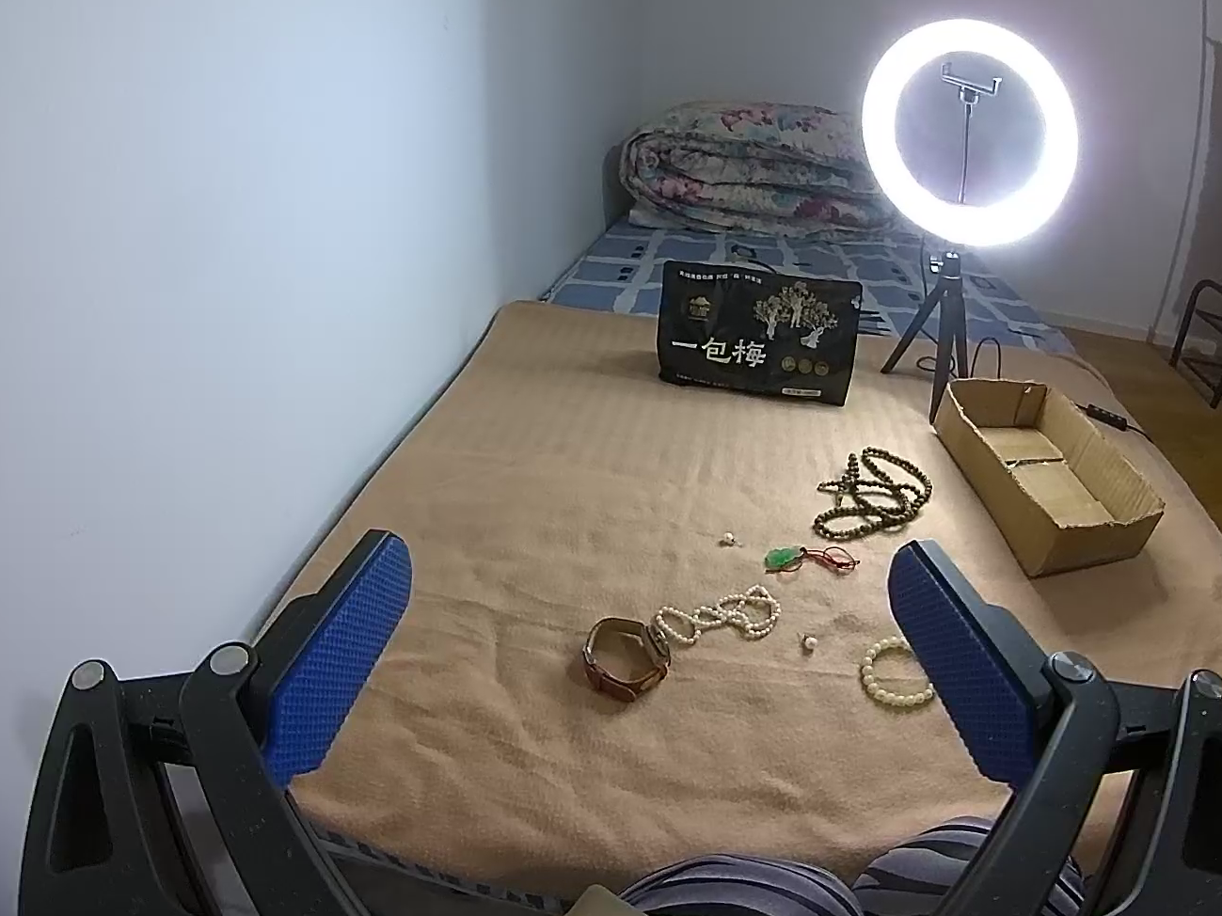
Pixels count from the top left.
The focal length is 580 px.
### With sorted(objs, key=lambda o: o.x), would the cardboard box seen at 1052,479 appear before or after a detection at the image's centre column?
After.

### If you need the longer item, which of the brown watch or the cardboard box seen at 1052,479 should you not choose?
The brown watch.

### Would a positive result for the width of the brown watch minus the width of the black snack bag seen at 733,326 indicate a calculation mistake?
Yes.

